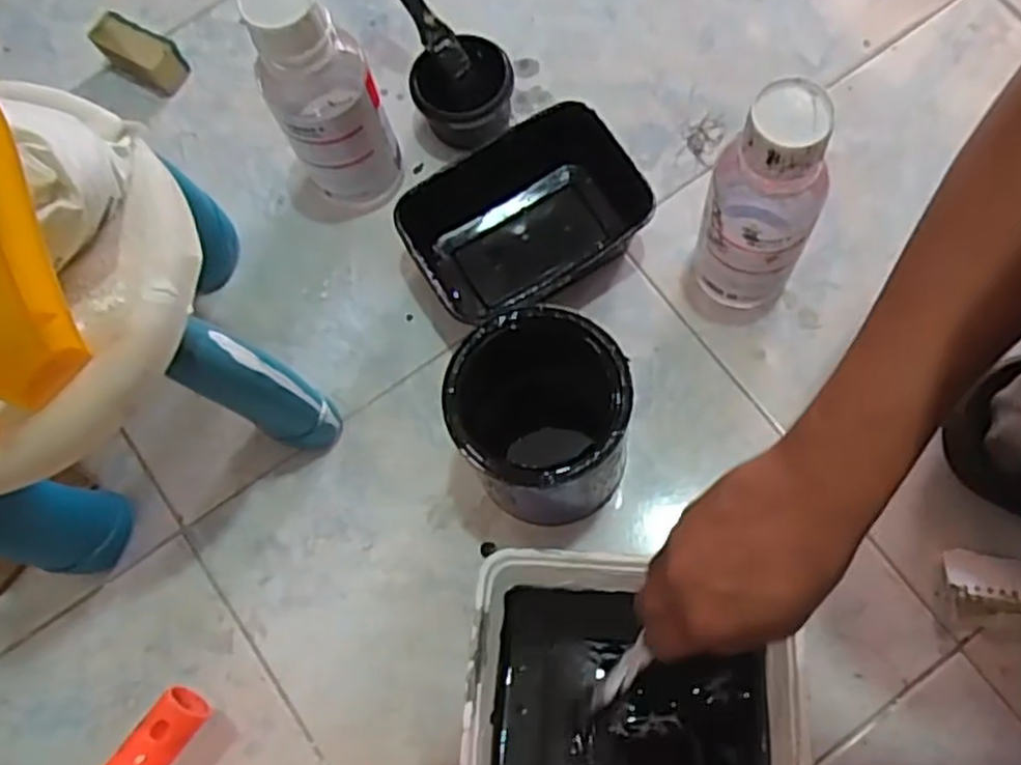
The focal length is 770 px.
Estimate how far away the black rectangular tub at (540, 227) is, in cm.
58.0
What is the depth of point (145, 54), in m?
0.628
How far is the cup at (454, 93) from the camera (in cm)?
60.8
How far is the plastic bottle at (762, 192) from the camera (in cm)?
51.0
